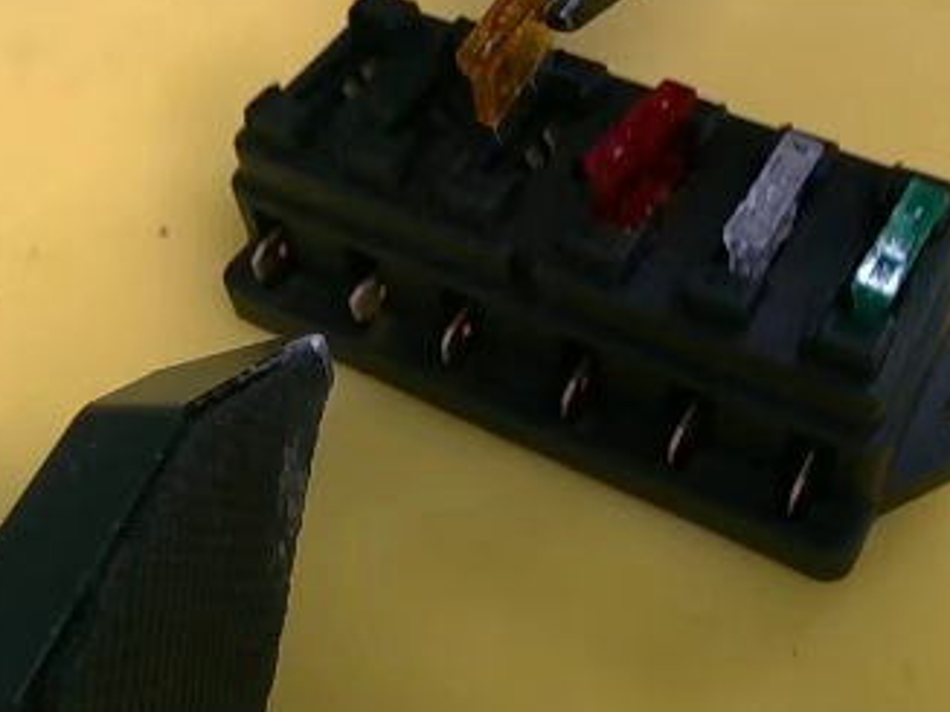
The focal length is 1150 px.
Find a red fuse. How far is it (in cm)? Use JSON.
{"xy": [637, 161], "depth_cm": 14.0}
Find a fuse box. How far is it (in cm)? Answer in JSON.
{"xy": [695, 300], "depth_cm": 13.2}
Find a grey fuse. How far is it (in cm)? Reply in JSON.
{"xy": [759, 225], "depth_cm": 13.5}
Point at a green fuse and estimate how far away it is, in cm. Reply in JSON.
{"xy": [919, 210], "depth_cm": 13.4}
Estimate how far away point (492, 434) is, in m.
0.157
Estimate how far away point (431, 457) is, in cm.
15.6
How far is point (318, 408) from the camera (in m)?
0.102
